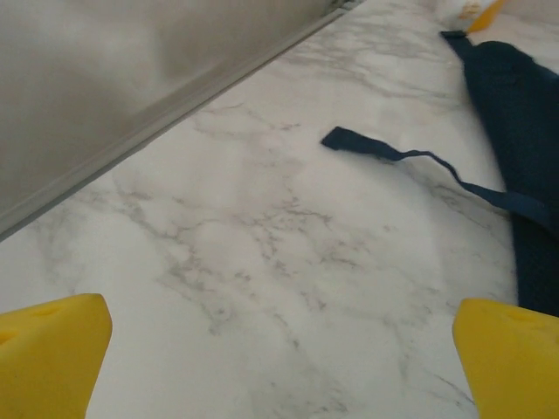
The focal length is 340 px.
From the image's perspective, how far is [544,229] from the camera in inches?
7.24

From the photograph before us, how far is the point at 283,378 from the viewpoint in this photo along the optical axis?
0.150 metres

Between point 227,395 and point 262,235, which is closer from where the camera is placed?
point 227,395

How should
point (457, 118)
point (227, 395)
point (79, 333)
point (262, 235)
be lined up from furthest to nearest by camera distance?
point (457, 118), point (262, 235), point (227, 395), point (79, 333)

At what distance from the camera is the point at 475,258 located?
189mm

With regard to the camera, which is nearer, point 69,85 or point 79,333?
point 79,333

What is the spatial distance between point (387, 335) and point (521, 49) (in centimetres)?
35.4

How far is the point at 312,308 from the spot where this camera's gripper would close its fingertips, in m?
0.080

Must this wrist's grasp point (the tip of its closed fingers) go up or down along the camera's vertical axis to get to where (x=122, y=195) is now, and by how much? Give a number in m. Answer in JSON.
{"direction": "up", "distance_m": 0.037}

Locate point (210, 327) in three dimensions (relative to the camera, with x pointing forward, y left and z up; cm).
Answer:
(16.4, 3.3, -5.8)

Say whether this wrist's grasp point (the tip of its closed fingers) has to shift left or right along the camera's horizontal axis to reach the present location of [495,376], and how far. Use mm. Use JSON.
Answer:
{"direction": "right", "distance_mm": 49}

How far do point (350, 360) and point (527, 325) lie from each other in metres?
0.094

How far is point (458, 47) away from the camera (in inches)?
13.66

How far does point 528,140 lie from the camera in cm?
23.0

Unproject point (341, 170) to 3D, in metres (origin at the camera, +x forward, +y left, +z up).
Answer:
(0.233, -0.043, 0.025)

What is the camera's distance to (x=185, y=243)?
7.67 inches

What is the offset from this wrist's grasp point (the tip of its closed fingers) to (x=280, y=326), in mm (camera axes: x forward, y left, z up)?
(69, 0, -28)

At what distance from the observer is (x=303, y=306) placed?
0.562 feet

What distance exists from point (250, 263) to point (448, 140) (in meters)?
0.178

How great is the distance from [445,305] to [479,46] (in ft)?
0.823

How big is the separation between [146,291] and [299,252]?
0.273 feet

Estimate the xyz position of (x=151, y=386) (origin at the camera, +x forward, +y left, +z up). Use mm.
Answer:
(147, 55, -78)

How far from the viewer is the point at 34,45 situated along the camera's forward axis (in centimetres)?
22.7

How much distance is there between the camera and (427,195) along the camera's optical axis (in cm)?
21.9

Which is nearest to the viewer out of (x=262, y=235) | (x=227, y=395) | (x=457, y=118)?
(x=227, y=395)

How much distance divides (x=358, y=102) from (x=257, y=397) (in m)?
0.233
